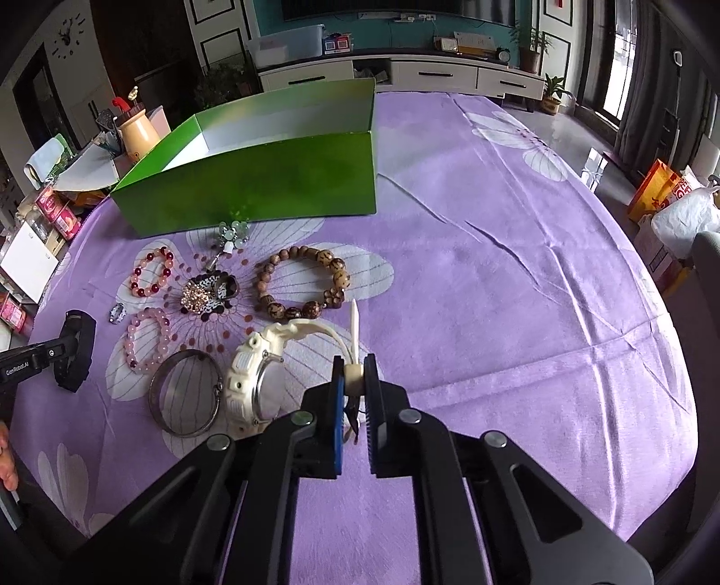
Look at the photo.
Measured from the camera, the open green box at x=269, y=179 sits behind the white watch at x=256, y=386 by 90 millimetres.
Subtracting the depth of the spot at pixel x=579, y=418 from that of the purple flowered cloth at x=495, y=293 gives 57 millimetres.
Measured from the camera, the small beaded charm at x=231, y=234 is 207 millimetres away.
The spot at pixel x=221, y=93 sits deeper in the scene than the brooch at x=205, y=295, by 1205 millimetres.
The distance between the lens and the spot at pixel x=125, y=229 is 274 millimetres.
